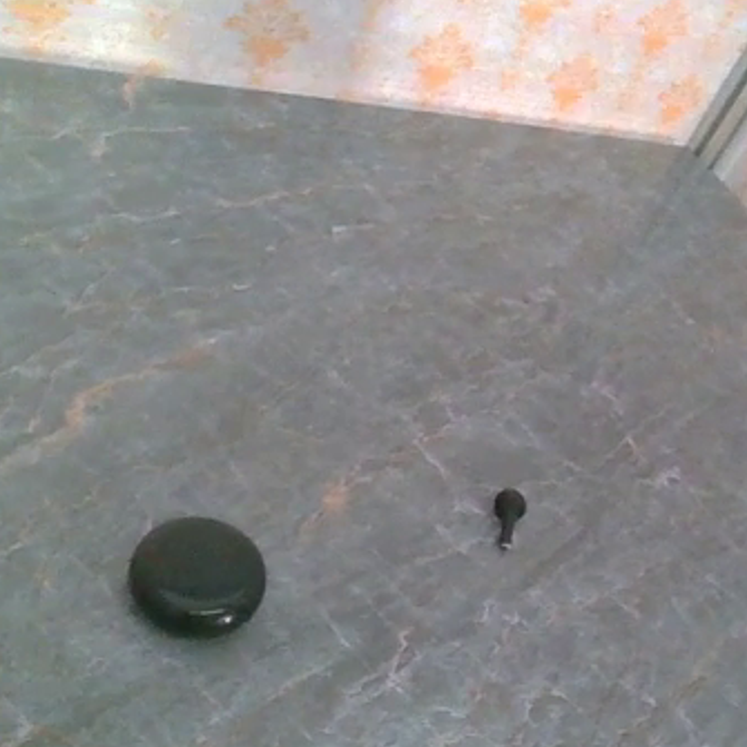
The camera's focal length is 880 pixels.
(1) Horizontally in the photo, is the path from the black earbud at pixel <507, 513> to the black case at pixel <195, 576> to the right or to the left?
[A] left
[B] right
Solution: A
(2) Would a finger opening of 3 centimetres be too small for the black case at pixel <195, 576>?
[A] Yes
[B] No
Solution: A
